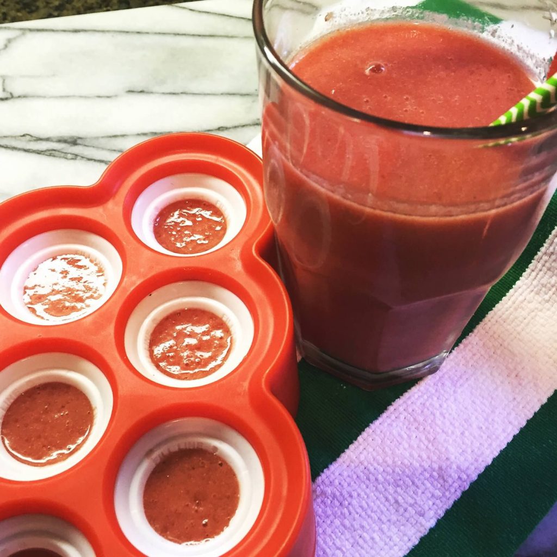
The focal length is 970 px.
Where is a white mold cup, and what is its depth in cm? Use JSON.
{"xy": [182, 302], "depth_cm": 38.1}
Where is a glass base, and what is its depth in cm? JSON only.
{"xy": [366, 375], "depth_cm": 39.4}
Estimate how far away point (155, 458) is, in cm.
34.5
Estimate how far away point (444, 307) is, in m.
0.362
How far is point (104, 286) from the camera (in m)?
0.386
